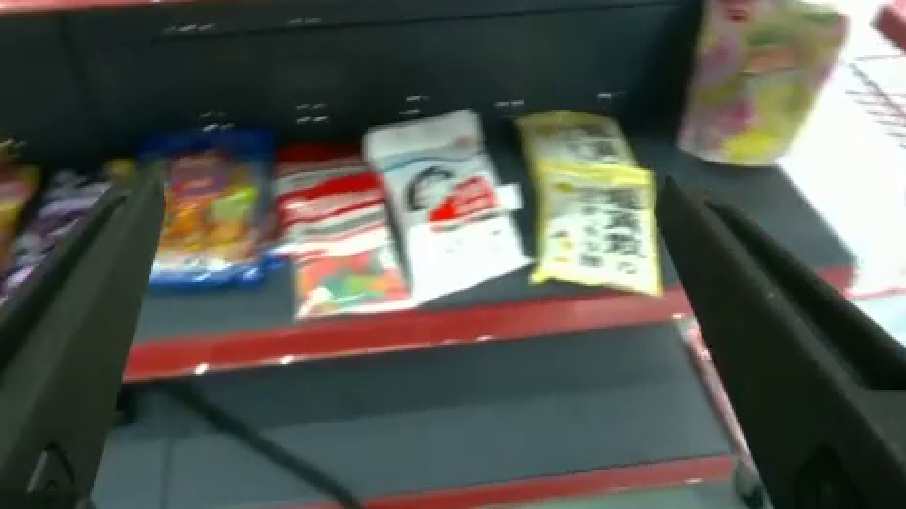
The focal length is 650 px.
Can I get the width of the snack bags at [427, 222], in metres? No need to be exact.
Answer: 0.12 metres
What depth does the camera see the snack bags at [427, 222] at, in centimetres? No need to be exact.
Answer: 71 centimetres
